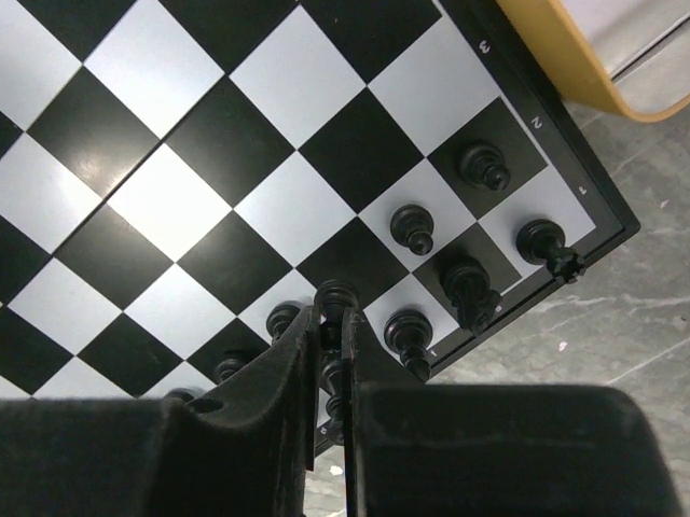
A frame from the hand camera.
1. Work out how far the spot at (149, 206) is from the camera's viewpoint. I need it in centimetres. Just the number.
16.8
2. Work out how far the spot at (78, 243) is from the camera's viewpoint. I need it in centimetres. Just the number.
17.3
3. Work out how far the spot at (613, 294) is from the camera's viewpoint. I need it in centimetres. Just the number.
20.6
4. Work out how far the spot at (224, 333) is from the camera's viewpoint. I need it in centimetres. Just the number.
19.0
